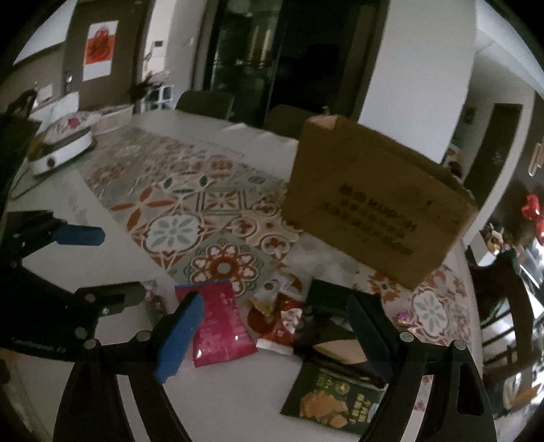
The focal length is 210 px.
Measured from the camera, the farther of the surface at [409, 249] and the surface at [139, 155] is the surface at [139, 155].
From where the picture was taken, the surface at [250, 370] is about 15.1 centimeters away.
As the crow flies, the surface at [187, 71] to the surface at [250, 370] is 227.9 centimeters.
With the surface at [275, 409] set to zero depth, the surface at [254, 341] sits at 3.9 centimeters.
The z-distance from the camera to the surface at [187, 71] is 144.2 centimeters.
